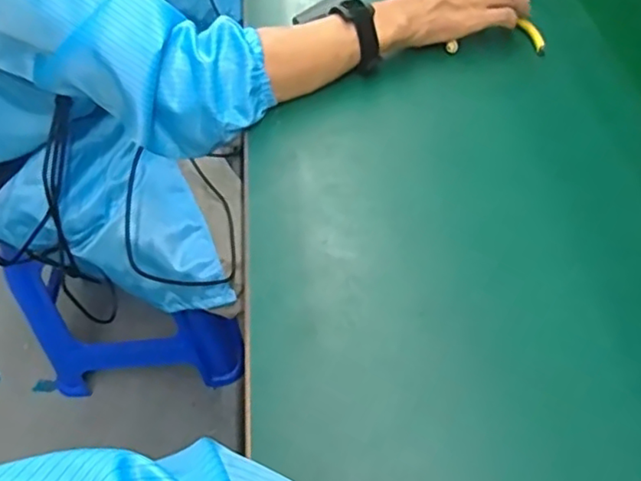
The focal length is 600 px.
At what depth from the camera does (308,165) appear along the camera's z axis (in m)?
0.537

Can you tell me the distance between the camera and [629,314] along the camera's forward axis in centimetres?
42.0

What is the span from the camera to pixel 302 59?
0.594 m

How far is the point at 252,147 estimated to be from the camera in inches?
22.00

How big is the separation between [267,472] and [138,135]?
1.170ft

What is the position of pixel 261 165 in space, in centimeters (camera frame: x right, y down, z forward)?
(-5.2, -6.6, 53.5)

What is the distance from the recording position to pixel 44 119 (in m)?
0.717

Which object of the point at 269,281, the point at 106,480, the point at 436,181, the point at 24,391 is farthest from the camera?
the point at 24,391

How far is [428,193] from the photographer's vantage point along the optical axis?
52.1 centimetres

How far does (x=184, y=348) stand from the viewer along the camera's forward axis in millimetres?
1142

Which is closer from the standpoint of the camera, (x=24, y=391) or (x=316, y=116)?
(x=316, y=116)

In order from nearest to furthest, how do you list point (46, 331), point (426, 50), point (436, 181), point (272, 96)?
point (436, 181) → point (272, 96) → point (426, 50) → point (46, 331)

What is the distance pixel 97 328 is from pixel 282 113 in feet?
2.887

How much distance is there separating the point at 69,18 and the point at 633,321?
0.520 m

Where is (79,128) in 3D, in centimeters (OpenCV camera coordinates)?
(-30.8, -14.3, 78.2)

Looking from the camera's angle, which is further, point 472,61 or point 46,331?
point 46,331

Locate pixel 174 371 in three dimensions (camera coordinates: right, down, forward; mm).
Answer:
(-311, 281, 1283)

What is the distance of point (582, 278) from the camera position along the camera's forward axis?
0.449 meters

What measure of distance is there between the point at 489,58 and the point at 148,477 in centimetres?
54.6

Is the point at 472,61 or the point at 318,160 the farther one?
the point at 472,61

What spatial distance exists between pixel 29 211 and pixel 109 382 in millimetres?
598

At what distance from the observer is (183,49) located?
53.8cm

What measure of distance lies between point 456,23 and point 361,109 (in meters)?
0.144
